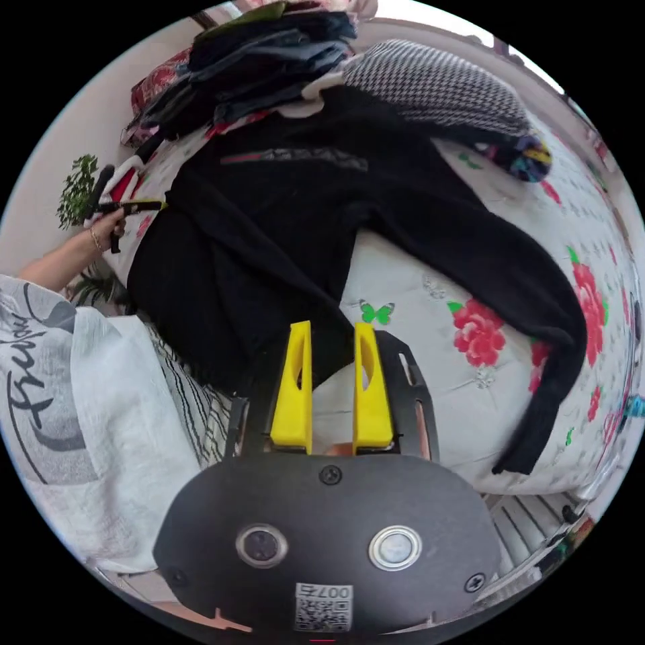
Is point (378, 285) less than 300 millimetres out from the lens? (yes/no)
yes
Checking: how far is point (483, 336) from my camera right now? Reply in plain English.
Point (483, 336) lies at roughly 163 millimetres from the camera.
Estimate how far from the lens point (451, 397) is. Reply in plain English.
The depth of point (451, 397) is 163 millimetres.
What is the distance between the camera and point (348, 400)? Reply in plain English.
Looking through the camera, point (348, 400) is about 181 millimetres away.
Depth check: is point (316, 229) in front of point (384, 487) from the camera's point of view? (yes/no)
no
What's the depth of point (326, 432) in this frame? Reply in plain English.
From where the picture was taken, point (326, 432) is about 185 millimetres away.
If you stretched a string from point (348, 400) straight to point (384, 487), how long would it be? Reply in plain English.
The distance separating point (348, 400) and point (384, 487) is roughly 145 millimetres.
